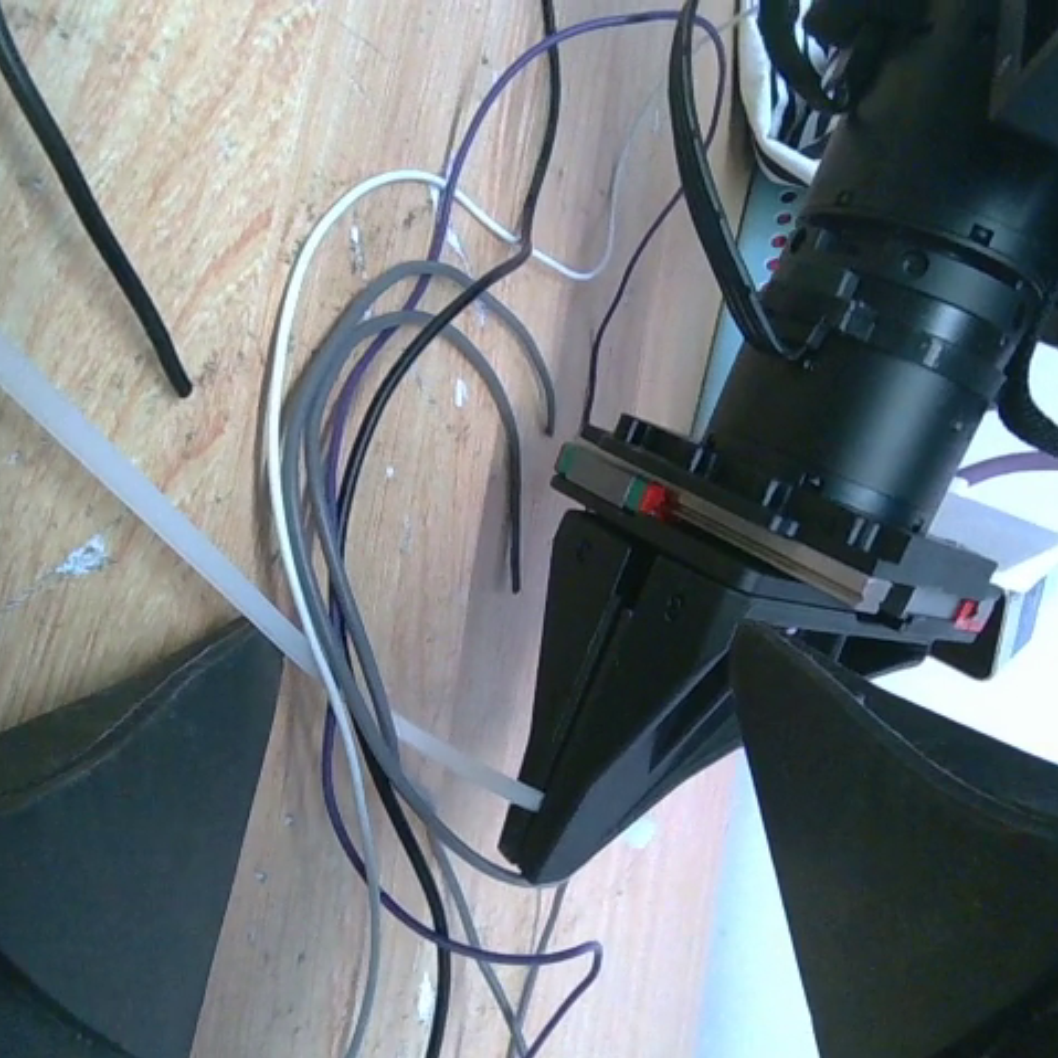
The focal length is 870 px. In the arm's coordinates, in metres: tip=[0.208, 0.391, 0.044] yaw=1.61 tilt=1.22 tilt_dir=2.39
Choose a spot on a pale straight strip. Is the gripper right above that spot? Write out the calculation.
Pale straight strip: pixel (104, 453)
Spot straight below the gripper: (324, 616)
Error right in the picture ≈ -0.044 m
Error up in the picture ≈ 0.034 m
Picture right, in the arm's axes = (cos(yaw), sin(yaw)) = (cos(1.61), sin(1.61)) = (-0.039, 0.999)
Picture up, in the arm's axes = (-sin(yaw), cos(yaw)) = (-0.999, -0.039)
Move = error right × picture right + error up × picture up = -0.044 × (-0.039, 0.999) + 0.034 × (-0.999, -0.039) = (-0.032, -0.045) m
Target = tip + move = (0.208, 0.391) + (-0.032, -0.045) = (0.176, 0.346) m
Distance to move = √((-0.032)² + (-0.045)²) = 0.055 m
Lined up (within 0.02 m)? 0.055 ≥ 0.02, so no
